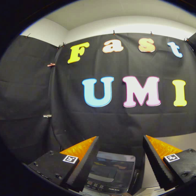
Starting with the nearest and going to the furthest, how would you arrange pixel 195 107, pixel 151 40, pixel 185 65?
pixel 195 107 < pixel 185 65 < pixel 151 40

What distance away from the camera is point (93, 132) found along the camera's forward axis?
32.73 inches

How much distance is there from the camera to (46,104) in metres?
0.95

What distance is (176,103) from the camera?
1.946 ft

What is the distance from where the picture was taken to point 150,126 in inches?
26.15

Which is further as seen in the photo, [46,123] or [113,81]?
[46,123]

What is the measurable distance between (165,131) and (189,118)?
31.0 cm

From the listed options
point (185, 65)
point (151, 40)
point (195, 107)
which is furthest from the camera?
point (151, 40)

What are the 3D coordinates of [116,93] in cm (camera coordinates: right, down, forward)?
(16.4, -5.3, 79.0)

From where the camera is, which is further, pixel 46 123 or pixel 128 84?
pixel 46 123

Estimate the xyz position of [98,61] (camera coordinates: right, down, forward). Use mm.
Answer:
(-22, -437, 875)

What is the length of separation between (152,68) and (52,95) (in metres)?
1.15

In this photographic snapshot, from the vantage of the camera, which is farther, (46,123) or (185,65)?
(46,123)

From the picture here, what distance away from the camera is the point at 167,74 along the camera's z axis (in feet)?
2.12

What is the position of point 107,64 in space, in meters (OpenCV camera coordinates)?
(0.080, -0.389, 0.840)

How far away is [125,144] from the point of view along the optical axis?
72.5cm

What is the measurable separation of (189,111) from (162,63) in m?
0.65

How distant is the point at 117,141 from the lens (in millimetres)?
752

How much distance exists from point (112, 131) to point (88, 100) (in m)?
0.41

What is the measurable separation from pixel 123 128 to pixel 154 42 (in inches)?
45.61

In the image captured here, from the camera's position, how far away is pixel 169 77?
0.64 meters

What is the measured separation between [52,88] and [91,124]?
68.4cm

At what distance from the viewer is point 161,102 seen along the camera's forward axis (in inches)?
25.71
